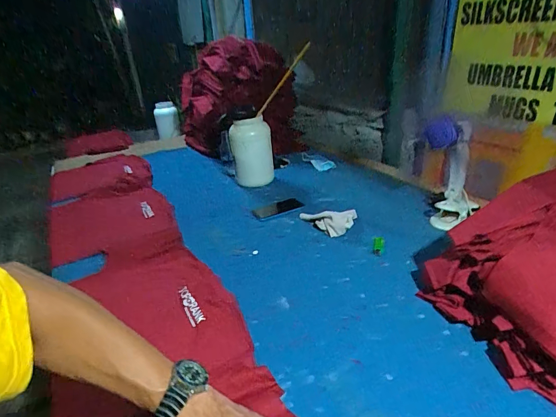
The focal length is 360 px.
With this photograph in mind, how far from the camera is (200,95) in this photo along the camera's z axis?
72.36 inches

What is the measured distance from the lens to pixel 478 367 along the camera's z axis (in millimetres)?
605

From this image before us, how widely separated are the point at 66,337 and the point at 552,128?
51.19 inches

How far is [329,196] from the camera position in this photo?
50.39 inches

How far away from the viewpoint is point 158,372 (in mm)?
390

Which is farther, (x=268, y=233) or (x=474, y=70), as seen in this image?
(x=474, y=70)

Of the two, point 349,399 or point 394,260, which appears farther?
point 394,260

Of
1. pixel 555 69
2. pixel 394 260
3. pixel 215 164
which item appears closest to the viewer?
pixel 394 260

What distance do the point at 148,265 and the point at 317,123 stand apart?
1282 millimetres

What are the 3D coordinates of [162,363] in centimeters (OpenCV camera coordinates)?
(-12.8, 17.1, 39.9)

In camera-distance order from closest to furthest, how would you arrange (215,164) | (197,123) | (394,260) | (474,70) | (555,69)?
(394,260) < (555,69) < (474,70) < (215,164) < (197,123)

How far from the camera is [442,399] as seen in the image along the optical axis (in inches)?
22.00

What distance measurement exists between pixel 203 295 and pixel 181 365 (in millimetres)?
422

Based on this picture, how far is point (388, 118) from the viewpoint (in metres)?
1.646

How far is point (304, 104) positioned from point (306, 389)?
150.1 cm

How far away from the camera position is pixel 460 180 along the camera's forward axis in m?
0.995

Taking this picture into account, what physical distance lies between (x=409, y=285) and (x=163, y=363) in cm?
58.9

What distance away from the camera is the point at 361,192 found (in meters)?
1.276

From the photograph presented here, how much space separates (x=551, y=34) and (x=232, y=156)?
1085mm

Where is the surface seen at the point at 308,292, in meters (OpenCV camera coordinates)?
(0.069, 0.189, 0.816)

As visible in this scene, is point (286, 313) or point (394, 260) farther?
point (394, 260)

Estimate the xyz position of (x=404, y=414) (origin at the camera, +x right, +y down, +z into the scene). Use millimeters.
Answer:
(189, 308, 541)

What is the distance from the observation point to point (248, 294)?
829 mm
